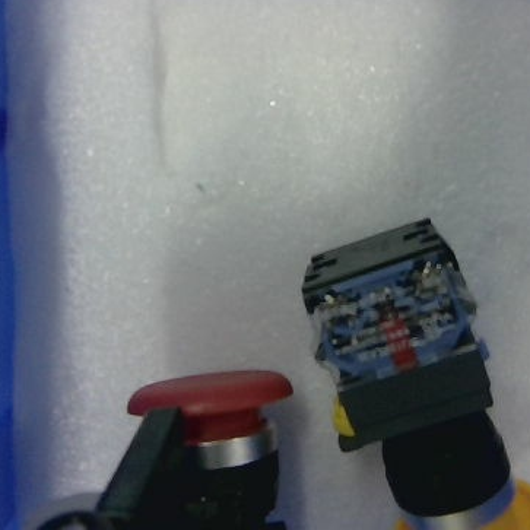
How far ahead of the fingertips is the red button at (221, 402), measured along the gripper's pointing direction?
Answer: 1.4 centimeters.
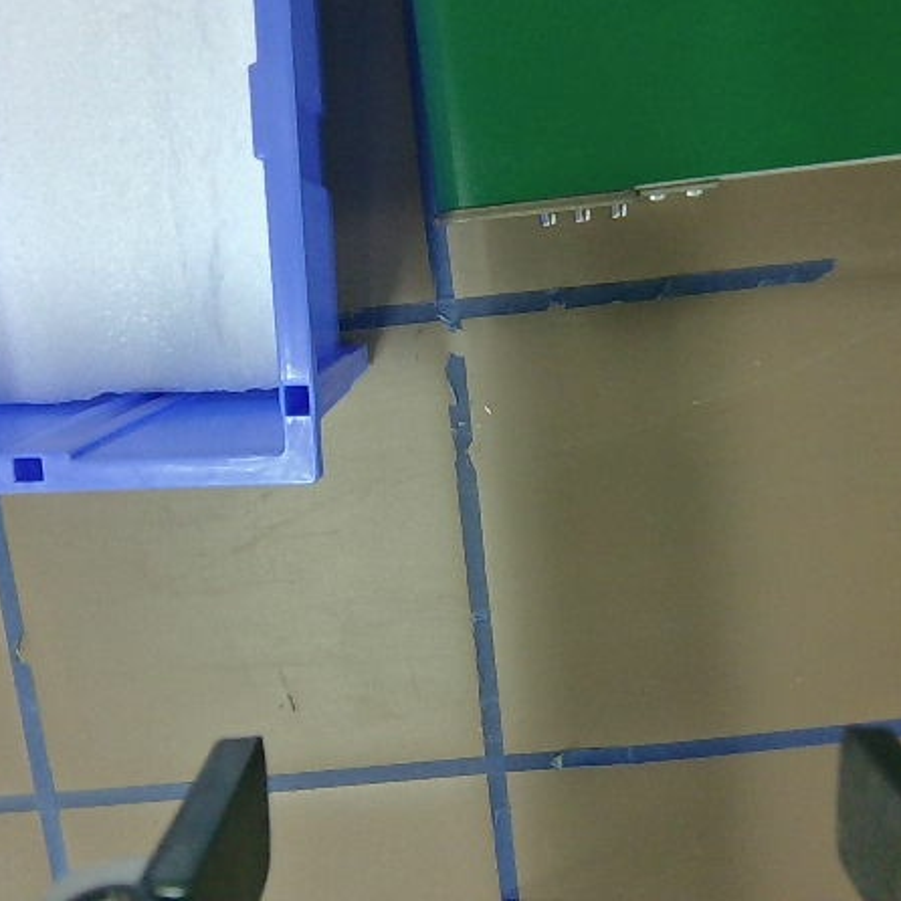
How far ahead of the fingertips is the foam at (87, 53), measured along the gripper's pointing direction?
Answer: 25.4 centimeters.
